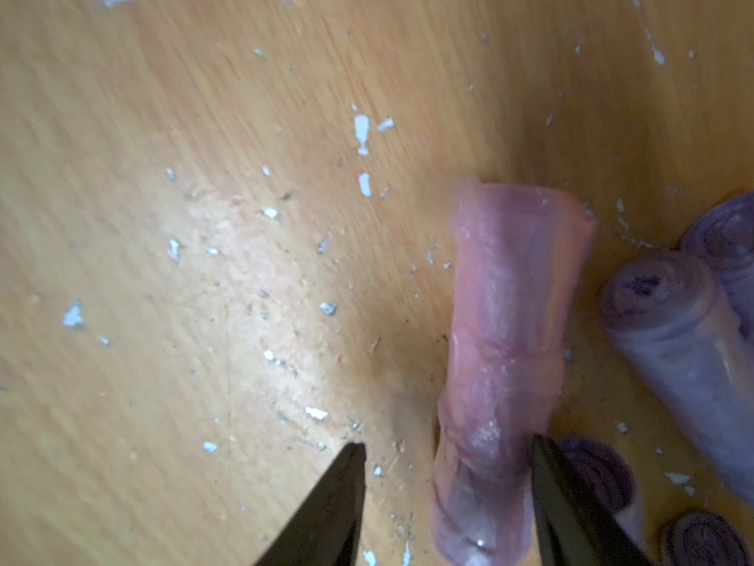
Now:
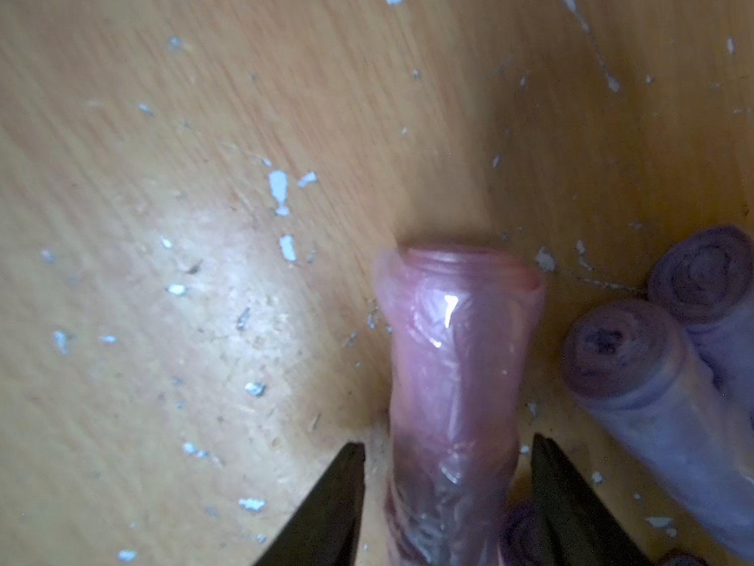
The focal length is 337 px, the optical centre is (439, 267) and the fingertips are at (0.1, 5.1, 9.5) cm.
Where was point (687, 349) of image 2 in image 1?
[718, 293]
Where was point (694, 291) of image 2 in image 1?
[726, 245]
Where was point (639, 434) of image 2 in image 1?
[670, 366]
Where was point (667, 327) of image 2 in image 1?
[702, 272]
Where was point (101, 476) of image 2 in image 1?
[196, 373]
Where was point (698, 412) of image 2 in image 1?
[723, 351]
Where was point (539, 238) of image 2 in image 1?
[583, 195]
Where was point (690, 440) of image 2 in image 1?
[715, 375]
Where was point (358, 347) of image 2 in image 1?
[418, 280]
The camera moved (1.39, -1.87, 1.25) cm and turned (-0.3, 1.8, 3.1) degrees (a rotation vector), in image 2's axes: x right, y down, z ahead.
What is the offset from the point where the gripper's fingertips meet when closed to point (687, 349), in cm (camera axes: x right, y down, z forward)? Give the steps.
Same point in image 1: (718, 293)
Lens distortion: small
With the camera's turn undone = (718, 293) rotated by (0.3, -1.8, -3.1) degrees = (701, 276)
Shift in y = 276 − 349 = -73 px
Pixels from centre = 276 − 267 = 9 px
Depth = (focal length × move down − pixels from centre × move ahead) / shift = (337 × (-1.87) − 9 × 1.25) / (-73) = (-630.19 − 11.25) / (-73) = -641.44 / (-73) = 8.8 cm
Right of the camera = (x − centre x) × depth / focal length = (687 − 439) × 8.8 / 337 = 6.5 cm
Down from the camera = (y − centre y) × depth / focal length = (349 − 267) × 8.8 / 337 = 2.1 cm
Offset = (right, down, depth) − fingertips = (6.5, 2.1, 8.8) − (0.1, 5.1, 9.5) = (6.4, -3.0, -0.7) cm
Between the fingers? no
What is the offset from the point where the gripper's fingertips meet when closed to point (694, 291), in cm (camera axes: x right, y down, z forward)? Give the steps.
Same point in image 1: (726, 245)
Lens distortion: small
With the camera's turn undone = (726, 245) rotated by (0.3, -1.8, -3.1) degrees = (707, 229)
Shift in y = 229 − 291 = -62 px
Pixels from centre = 229 − 267 = -38 px
Depth = (focal length × move down − pixels from centre × move ahead) / shift = (337 × (-1.87) − (-38) × 1.25) / (-62) = (-630.19 − (-47.5)) / (-62) = -582.69 / (-62) = 9.4 cm
Right of the camera = (x − centre x) × depth / focal length = (694 − 439) × 9.4 / 337 = 7.1 cm
Down from the camera = (y − centre y) × depth / focal length = (291 − 267) × 9.4 / 337 = 0.7 cm
Offset = (right, down, depth) − fingertips = (7.1, 0.7, 9.4) − (0.1, 5.1, 9.5) = (7.0, -4.4, -0.1) cm
Between the fingers? no
